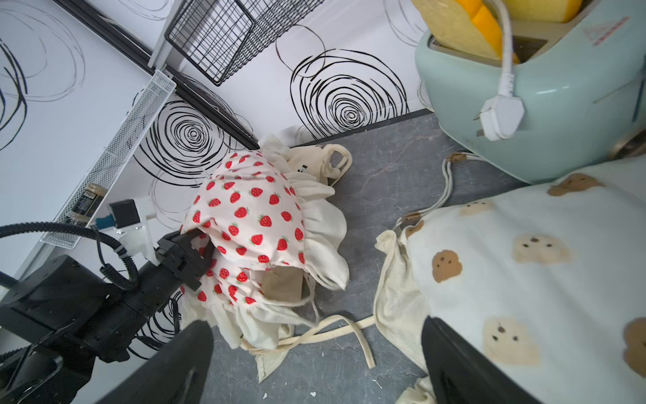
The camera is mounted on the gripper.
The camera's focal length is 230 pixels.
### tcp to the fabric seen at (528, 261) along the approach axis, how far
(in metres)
0.091

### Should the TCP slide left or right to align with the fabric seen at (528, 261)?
right

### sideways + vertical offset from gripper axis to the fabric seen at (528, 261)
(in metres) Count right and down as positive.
[0.180, 0.042]

